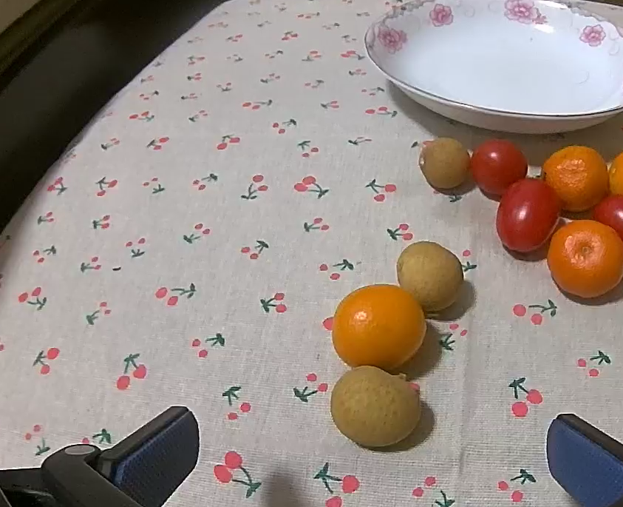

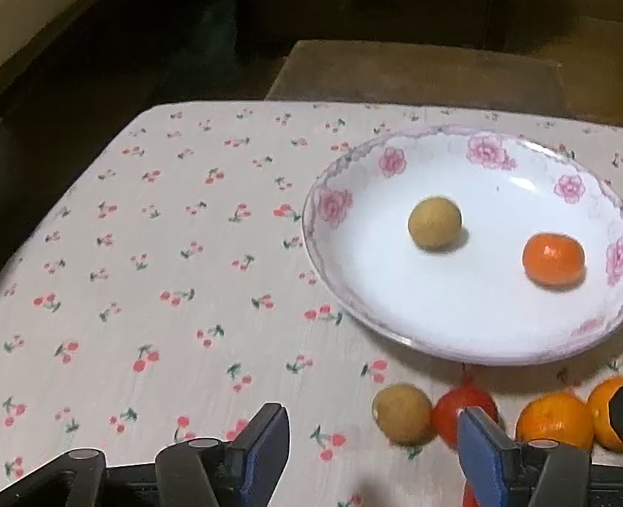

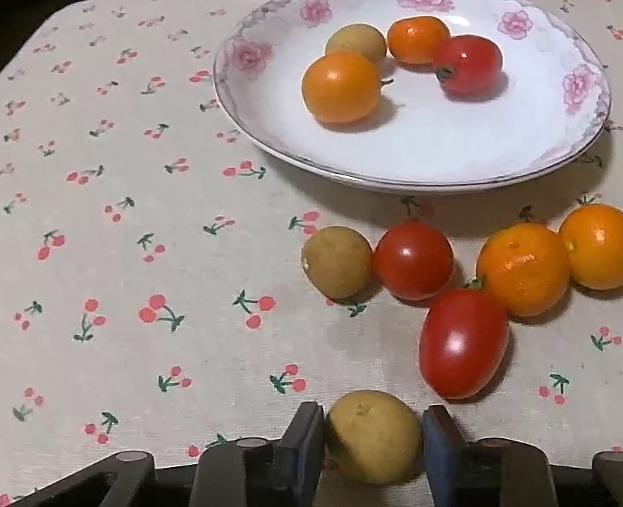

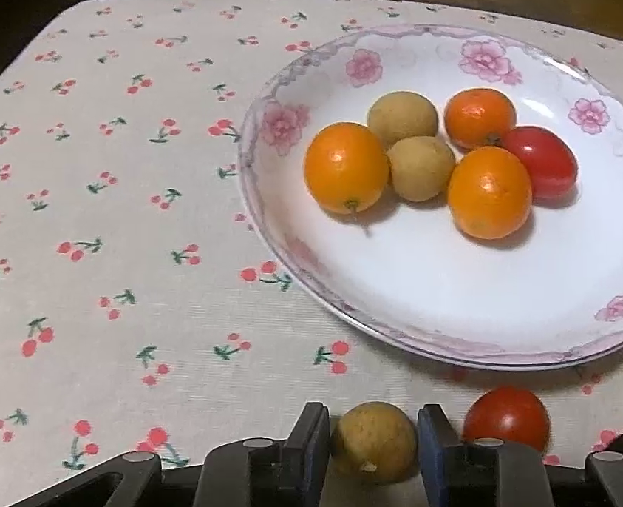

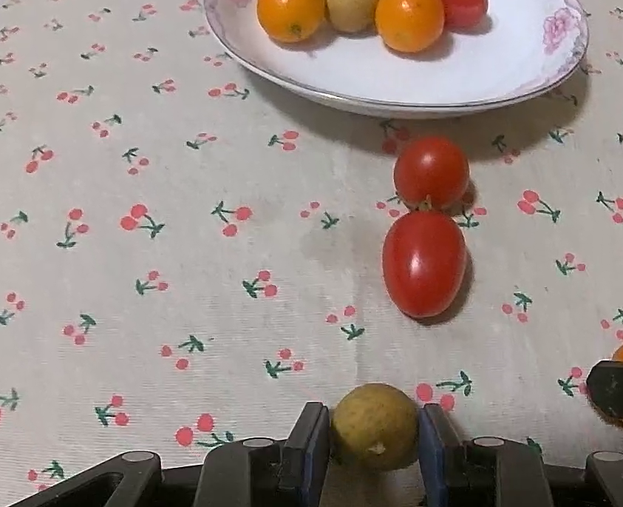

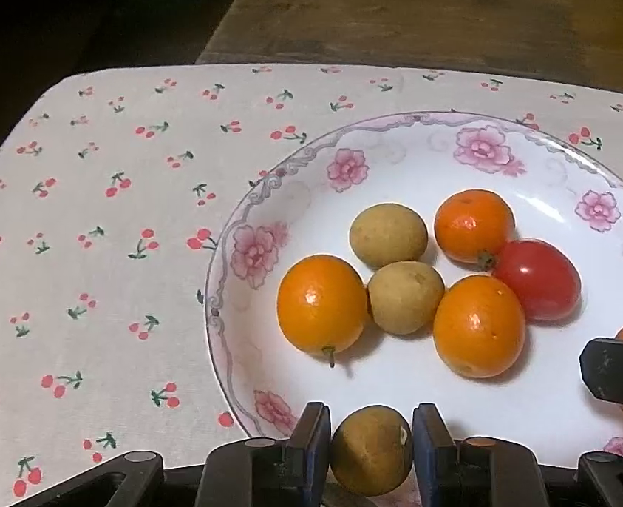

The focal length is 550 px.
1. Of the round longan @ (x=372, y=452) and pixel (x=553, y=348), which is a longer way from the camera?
Farther: pixel (x=553, y=348)
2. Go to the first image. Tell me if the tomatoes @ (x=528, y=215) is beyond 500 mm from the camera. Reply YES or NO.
NO
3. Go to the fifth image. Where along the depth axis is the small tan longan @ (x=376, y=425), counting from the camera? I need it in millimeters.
Depth: 142 mm.
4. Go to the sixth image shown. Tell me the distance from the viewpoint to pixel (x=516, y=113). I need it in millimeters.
About 285 mm from the camera.
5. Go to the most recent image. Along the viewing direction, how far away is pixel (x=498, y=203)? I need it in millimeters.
Around 220 mm.
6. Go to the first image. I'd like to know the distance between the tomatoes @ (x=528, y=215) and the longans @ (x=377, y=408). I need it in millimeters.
approx 115 mm
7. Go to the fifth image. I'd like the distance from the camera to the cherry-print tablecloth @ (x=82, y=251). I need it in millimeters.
211 mm from the camera.
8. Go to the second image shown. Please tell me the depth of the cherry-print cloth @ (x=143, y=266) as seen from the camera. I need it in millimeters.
Roughly 323 mm from the viewpoint.
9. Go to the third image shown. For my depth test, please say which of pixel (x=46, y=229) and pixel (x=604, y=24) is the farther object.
Probably pixel (x=604, y=24).
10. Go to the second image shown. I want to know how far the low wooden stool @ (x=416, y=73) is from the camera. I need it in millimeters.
Roughly 511 mm.
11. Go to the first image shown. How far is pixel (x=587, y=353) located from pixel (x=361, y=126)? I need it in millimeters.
The distance is about 188 mm.
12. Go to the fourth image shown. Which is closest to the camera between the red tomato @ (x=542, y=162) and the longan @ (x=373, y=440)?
It's the longan.
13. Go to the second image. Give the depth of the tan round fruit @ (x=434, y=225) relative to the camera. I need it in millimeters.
Somewhere near 296 mm.
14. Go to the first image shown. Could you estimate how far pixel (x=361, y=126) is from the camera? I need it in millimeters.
It's about 326 mm away.
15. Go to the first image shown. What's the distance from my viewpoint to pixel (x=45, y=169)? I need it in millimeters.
It's roughly 371 mm from the lens.
